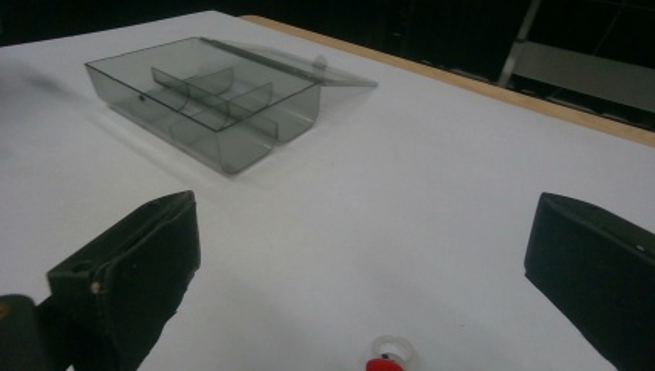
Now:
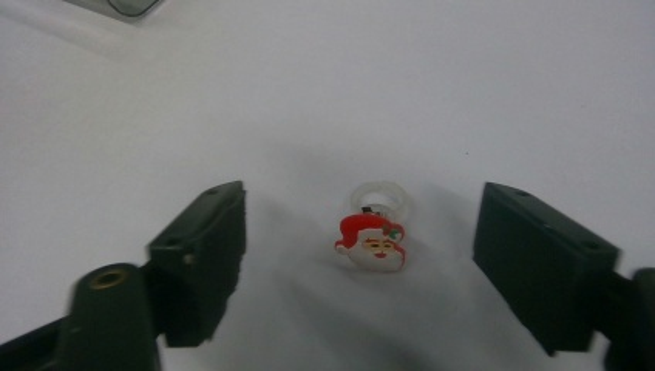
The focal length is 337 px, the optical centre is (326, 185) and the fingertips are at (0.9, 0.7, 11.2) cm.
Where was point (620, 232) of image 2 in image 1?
out of view
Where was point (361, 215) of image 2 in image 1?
[382, 361]
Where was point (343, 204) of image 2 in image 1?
[366, 349]
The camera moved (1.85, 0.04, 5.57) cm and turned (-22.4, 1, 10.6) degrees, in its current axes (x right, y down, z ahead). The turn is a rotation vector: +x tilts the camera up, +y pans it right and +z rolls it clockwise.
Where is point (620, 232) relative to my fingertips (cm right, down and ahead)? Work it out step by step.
Same point in image 1: out of view, so can't triangulate
Depth by eye ~ 12.2 cm
Right of the camera = (x - centre x) * depth / focal length = (620 - 326) * 12.2 / 337 = 10.6 cm
Down from the camera = (y - centre y) * depth / focal length = (232 - 185) * 12.2 / 337 = 1.7 cm
Offset = (right, down, depth) - fingertips = (10.6, 1.7, 12.2) - (0.9, 0.7, 11.2) = (9.7, 1.0, 1.0) cm
Would the fingertips close on that exact spot? no
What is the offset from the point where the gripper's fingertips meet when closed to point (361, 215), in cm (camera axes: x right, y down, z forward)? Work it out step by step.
Same point in image 1: (382, 361)
Lens distortion: small
Corrected for the turn = (382, 361) rotated by (22.4, -1, -10.6) degrees = (387, 205)
Parallax in x = 387 - 361 = 26 px
Pixels from centre = 387 - 326 = 61 px
Depth = (focal length * move right - pixels from centre * move ahead) / parallax = (337 * 1.85 - 61 * 5.57) / 26 = (623.45 - 339.77) / 26 = 283.68 / 26 = 10.9 cm
Right of the camera = (x - centre x) * depth / focal length = (361 - 326) * 10.9 / 337 = 1.1 cm
Down from the camera = (y - centre y) * depth / focal length = (215 - 185) * 10.9 / 337 = 1.0 cm
Offset = (right, down, depth) - fingertips = (1.1, 1.0, 10.9) - (0.9, 0.7, 11.2) = (0.2, 0.3, -0.3) cm
Would the fingertips close on that exact spot? yes
